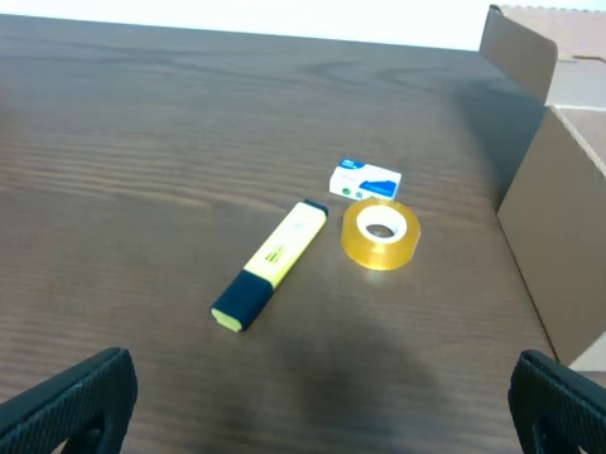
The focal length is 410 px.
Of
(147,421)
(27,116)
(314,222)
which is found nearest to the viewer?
(147,421)

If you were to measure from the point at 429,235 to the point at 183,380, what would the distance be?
7.82 inches

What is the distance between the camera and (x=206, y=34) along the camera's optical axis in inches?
22.02

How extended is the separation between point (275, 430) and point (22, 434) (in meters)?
0.167

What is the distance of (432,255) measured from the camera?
296 millimetres

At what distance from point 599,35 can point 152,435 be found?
45.2cm

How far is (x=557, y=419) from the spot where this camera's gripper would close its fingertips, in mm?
50

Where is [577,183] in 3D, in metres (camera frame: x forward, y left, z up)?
(0.219, -0.152, 0.024)

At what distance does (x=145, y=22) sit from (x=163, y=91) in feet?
0.660

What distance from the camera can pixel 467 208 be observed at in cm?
33.3

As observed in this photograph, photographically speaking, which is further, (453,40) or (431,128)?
(453,40)

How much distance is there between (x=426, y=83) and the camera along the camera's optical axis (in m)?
0.484

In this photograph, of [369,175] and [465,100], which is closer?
[369,175]

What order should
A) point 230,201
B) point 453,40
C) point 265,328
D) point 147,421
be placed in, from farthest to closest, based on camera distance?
point 453,40 → point 230,201 → point 265,328 → point 147,421

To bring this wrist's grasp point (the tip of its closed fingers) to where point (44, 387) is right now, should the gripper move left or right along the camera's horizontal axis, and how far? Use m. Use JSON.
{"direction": "left", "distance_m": 0.049}

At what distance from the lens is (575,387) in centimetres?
7.2

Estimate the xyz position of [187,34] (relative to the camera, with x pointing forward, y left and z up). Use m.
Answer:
(0.557, 0.155, 0.259)

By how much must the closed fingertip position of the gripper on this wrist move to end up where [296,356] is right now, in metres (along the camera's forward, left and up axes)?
(0.145, 0.007, -0.042)

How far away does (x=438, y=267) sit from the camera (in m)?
0.288

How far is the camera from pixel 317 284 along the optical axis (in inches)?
10.86

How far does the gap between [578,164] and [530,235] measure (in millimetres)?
62

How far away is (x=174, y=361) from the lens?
236mm

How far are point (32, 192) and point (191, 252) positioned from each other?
0.148 m

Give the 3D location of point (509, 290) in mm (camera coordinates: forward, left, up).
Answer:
(276, -143, -44)

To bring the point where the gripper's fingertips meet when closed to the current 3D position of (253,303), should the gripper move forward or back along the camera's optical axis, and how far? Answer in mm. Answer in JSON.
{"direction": "forward", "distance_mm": 152}

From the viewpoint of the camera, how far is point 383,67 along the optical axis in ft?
1.671
